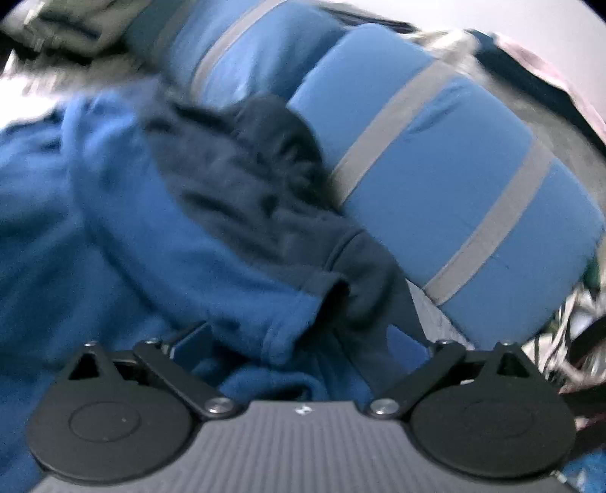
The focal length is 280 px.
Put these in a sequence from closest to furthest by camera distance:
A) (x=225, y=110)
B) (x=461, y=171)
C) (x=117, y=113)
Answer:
(x=117, y=113) < (x=461, y=171) < (x=225, y=110)

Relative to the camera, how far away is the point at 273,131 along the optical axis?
373 millimetres

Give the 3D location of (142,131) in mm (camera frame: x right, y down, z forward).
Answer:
(-203, -156, 291)

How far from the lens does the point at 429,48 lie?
41.6 centimetres

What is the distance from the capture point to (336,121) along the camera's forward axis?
0.408 metres

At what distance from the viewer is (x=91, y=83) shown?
401mm

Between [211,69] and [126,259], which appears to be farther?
[211,69]

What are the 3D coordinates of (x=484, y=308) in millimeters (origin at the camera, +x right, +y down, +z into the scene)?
(277, 83, 355)

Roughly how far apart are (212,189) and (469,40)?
1.874 ft

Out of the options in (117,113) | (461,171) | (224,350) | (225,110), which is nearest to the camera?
(224,350)

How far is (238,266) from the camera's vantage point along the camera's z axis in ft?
0.788

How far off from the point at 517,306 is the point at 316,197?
352 mm

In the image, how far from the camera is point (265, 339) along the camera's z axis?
0.577 ft

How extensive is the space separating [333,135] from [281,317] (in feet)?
1.075

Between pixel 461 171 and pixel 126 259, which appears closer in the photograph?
pixel 126 259

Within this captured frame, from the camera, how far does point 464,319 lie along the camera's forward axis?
0.374 meters

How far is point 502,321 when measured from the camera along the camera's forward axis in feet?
1.127

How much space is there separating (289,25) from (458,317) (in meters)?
0.603

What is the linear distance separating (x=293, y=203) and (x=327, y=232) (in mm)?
73

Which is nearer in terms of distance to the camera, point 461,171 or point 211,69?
point 461,171

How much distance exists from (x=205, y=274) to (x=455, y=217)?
0.333 metres

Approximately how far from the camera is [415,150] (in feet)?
1.196

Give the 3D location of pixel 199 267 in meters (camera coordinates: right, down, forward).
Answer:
(-0.086, 0.012, 0.226)
